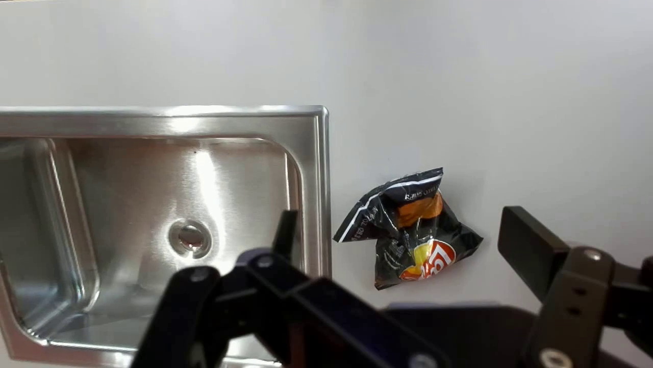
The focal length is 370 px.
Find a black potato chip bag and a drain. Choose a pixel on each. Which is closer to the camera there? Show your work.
Black potato chip bag: at (402, 215), depth ≈ 36.3 cm
Drain: at (189, 235), depth ≈ 56.2 cm
Depths: 36.3 < 56.2
Closer: black potato chip bag
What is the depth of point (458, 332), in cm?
8.7
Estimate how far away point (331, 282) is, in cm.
9.7
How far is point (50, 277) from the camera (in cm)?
57.2
